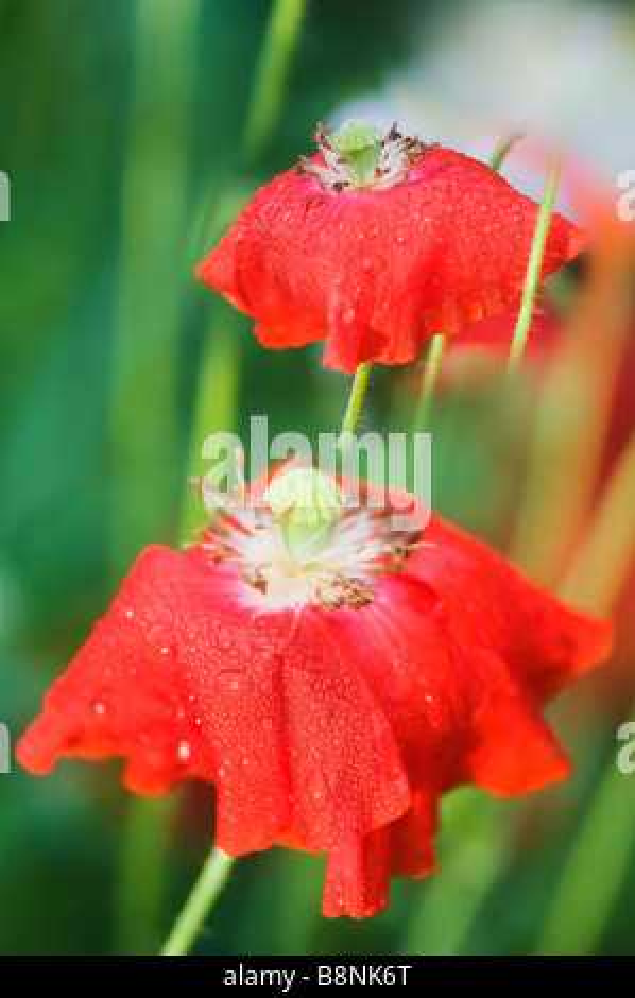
is the flower center at column 309, row 544 further away than 12 cm from cam
(yes/no)
yes
Please report the distance between the lens and the pale green stigma at column 304, row 510. I need it in centimeters. Just the number.
25.6
Which is nearer to the camera, would you say: point column 37, row 852 or the red poppy flower at column 325, row 686?
red poppy flower at column 325, row 686
Is point column 521, row 731 nearer to the point the photo was taken from than point column 105, row 3? (yes/no)
yes
What's the depth of point column 11, row 58 in this frame (centimeters)? Just the number.
34.9
How far are the red poppy flower at column 325, row 686 and the flower center at column 309, row 544 from each other (centimeters)? Just the number.
2.9
How far would I have to move to get from point column 11, row 58 to the pale green stigma at column 304, row 510 in a straight line (centimeters)? Just the number.
14.1
